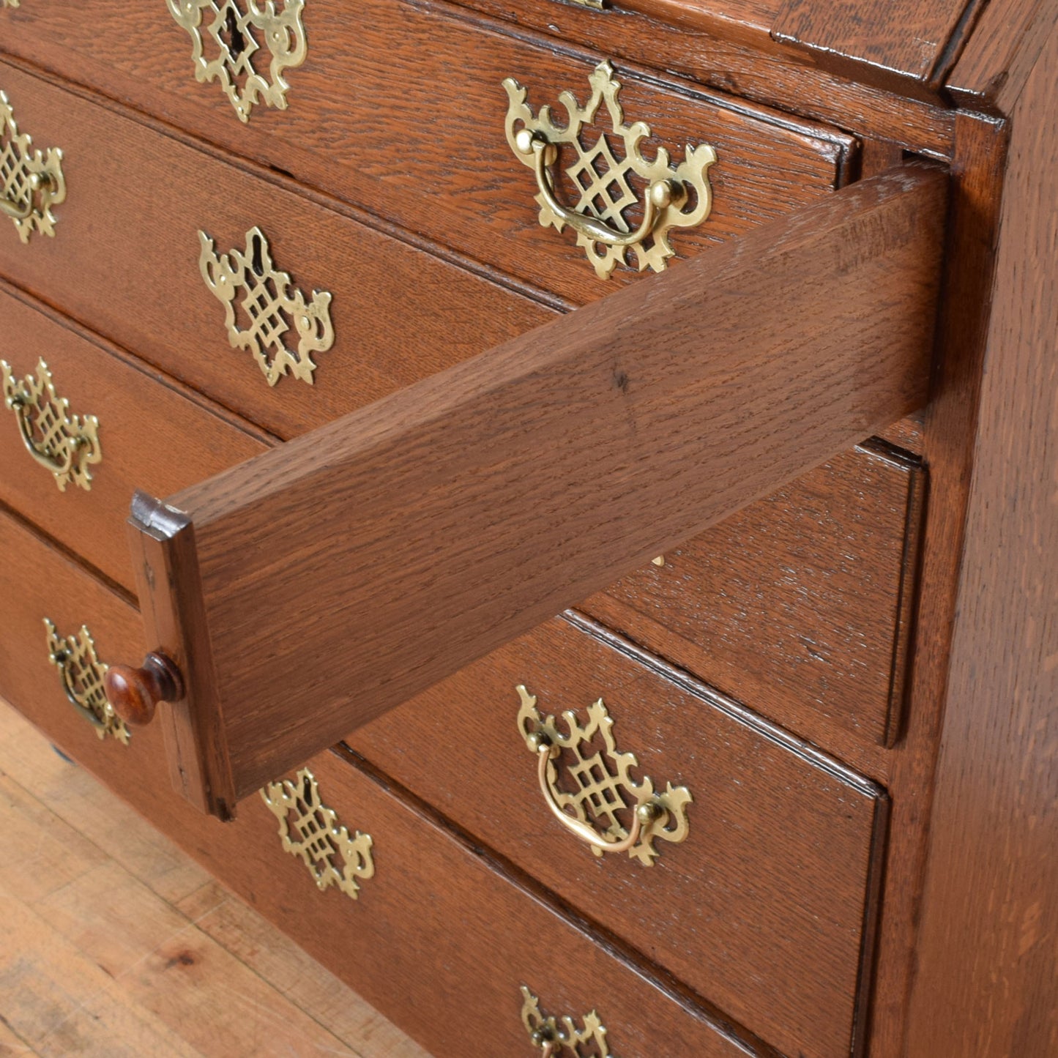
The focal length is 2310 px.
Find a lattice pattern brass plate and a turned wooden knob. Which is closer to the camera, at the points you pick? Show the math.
Lattice pattern brass plate: at (610, 177), depth ≈ 85.1 cm
Turned wooden knob: at (143, 687), depth ≈ 65.9 cm
Comparison: 65.9 < 85.1
Closer: turned wooden knob
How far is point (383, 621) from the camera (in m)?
0.685
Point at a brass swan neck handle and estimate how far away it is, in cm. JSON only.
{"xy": [584, 220], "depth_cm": 86.3}
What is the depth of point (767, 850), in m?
0.953
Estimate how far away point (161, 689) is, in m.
0.663
